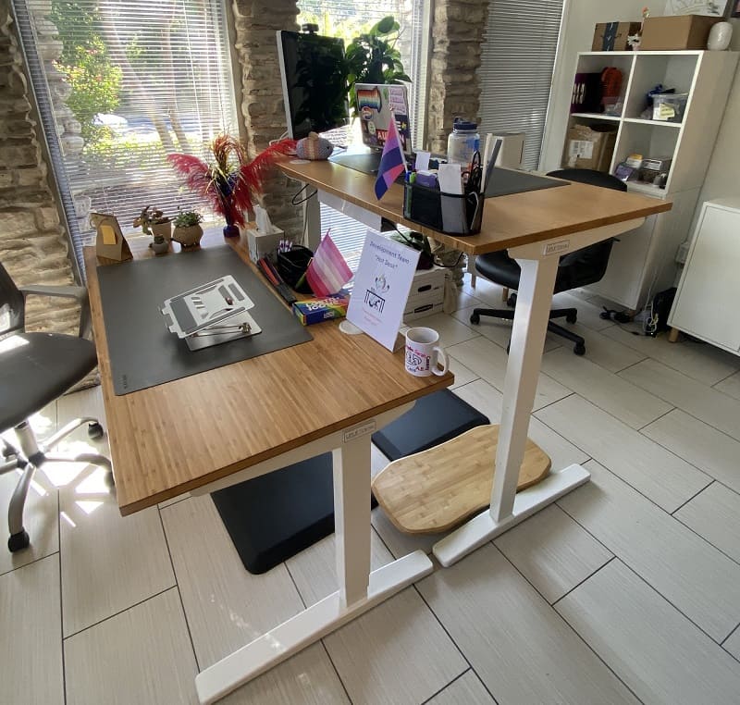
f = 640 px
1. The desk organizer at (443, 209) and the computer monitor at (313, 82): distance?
about 3.8 feet
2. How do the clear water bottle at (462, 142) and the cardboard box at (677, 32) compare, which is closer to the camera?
the clear water bottle
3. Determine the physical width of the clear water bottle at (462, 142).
about 0.3 feet
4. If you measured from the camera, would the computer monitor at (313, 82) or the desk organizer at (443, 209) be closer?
the desk organizer
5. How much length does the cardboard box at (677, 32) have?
about 1.4 feet
